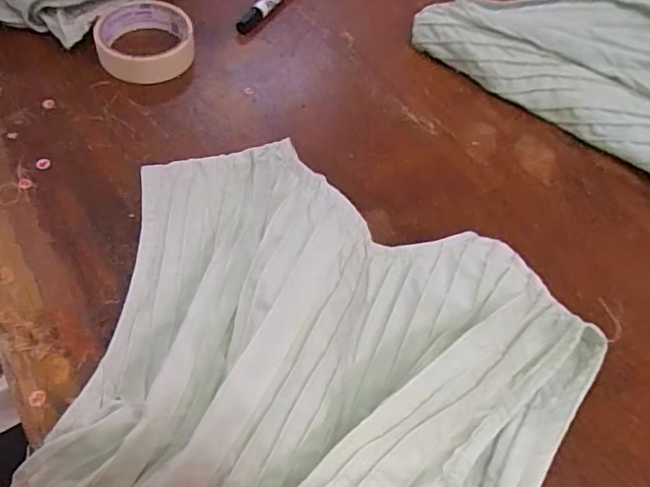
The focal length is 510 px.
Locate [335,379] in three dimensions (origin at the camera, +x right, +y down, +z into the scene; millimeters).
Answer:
(5, 82, 303)

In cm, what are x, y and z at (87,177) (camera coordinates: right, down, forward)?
(-19.2, -5.3, 39.0)

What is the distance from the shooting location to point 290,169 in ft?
1.22

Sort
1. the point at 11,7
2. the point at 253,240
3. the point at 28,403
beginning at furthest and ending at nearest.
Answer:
the point at 11,7 > the point at 253,240 > the point at 28,403

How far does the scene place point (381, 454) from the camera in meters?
0.28

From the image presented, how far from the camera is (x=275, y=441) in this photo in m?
0.27

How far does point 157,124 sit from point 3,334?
0.22m

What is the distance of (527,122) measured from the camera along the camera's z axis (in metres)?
0.49

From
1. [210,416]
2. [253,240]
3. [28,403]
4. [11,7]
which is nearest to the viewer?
[210,416]

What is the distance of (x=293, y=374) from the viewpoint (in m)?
0.28

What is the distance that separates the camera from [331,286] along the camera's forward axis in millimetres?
315

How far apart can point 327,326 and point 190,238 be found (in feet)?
0.41

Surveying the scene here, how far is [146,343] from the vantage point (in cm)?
30.9

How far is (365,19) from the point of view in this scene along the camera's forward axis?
1.810ft

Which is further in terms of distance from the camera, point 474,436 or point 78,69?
point 78,69

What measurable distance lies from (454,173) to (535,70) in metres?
0.12

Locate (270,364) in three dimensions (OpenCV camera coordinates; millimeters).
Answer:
(-31, 68, 278)

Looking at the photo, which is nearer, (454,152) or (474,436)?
(474,436)

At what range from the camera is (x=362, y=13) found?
556mm

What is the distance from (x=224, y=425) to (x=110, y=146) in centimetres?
26.8

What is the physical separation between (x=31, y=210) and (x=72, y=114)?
0.11m

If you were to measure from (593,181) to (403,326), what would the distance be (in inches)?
8.91

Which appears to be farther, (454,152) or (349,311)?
(454,152)
